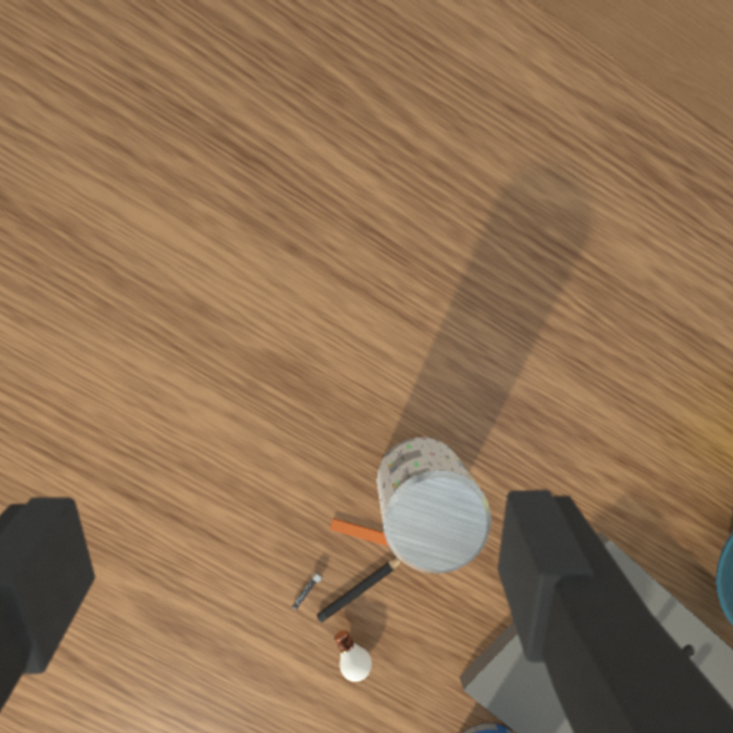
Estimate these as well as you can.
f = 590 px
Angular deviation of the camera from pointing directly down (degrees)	6°
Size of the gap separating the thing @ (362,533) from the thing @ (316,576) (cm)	4cm
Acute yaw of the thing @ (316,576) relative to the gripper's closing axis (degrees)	54°
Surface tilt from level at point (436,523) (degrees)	0°
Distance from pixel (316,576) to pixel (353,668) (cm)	8cm
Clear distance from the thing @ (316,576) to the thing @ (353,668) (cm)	4cm
